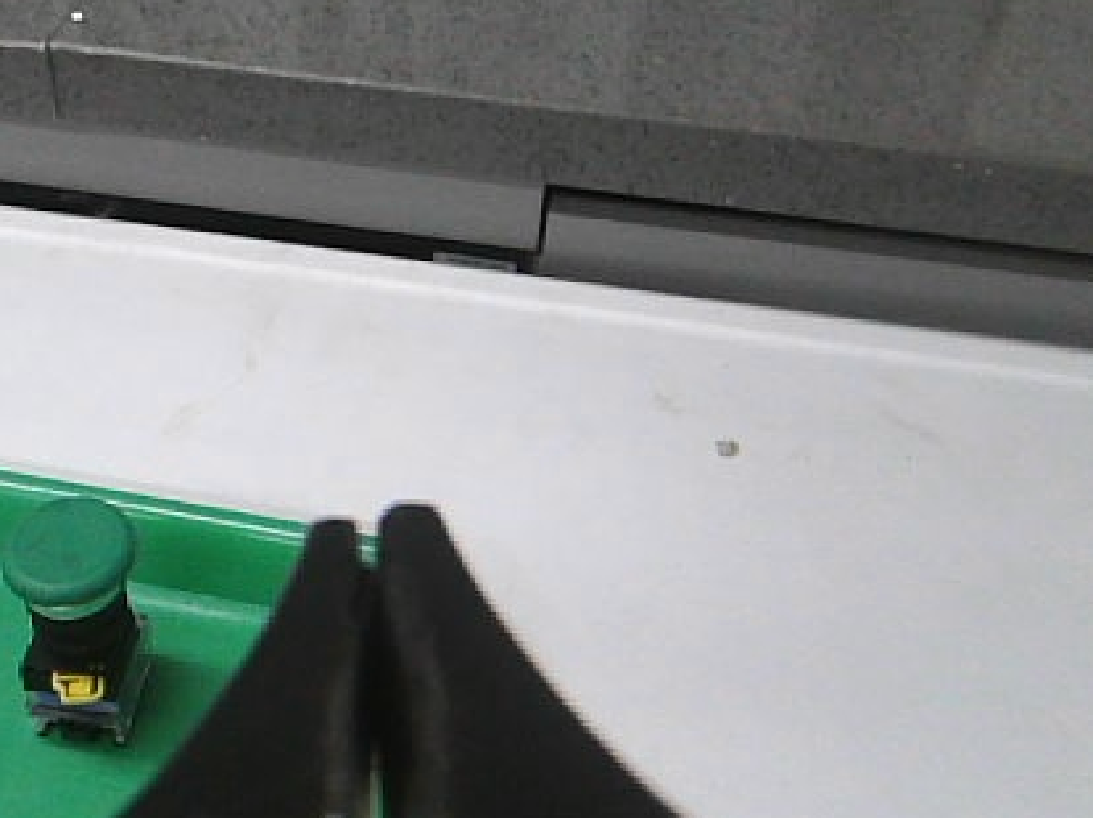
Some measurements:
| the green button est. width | 1.4 inches |
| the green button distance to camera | 14.8 inches |
